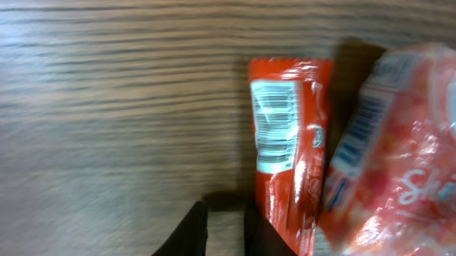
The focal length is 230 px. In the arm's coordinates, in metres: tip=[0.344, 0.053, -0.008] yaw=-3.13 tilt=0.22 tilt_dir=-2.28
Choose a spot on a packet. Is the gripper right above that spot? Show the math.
Packet: at (288, 81)
Going straight down, the gripper lands at: (223, 206)
Offset right in the picture ~ 0.019 m
Offset up in the picture ~ 0.054 m
Picture right, in the arm's axes = (cos(yaw), sin(yaw)) = (cos(-3.13), sin(-3.13)) = (-1.000, -0.012)
Picture up, in the arm's axes = (-sin(yaw), cos(yaw)) = (0.012, -1.000)
Move = offset right * picture right + offset up * picture up = 0.019 * (-1.000, -0.012) + 0.054 * (0.012, -1.000) = (-0.018, -0.054) m
Goal = tip + move = (0.344, 0.053) + (-0.018, -0.054) = (0.326, -0.001) m
Length of the move = sqrt((-0.018)**2 + (-0.054)**2) = 0.057 m
Lined up (within 0.02 m)? 0.057 >= 0.02, so no
